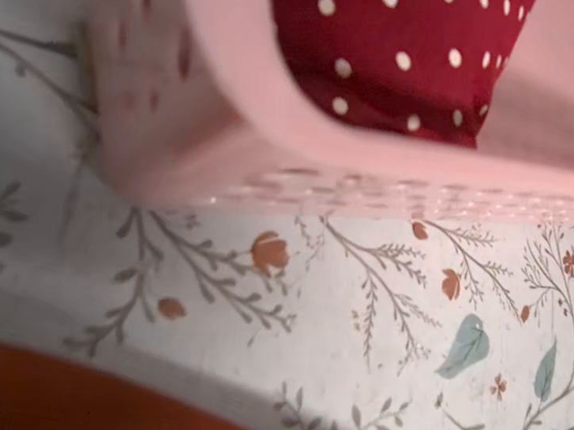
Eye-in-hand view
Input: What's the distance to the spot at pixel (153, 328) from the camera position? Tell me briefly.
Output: The range from the camera to the spot at pixel (153, 328) is 5.6 in.
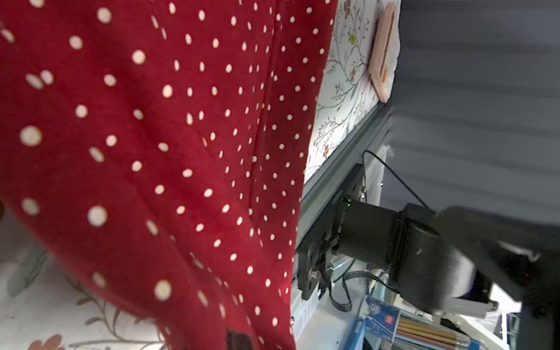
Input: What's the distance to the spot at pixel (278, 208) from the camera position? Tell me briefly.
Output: The range from the camera to the spot at pixel (278, 208) is 9.0 in.
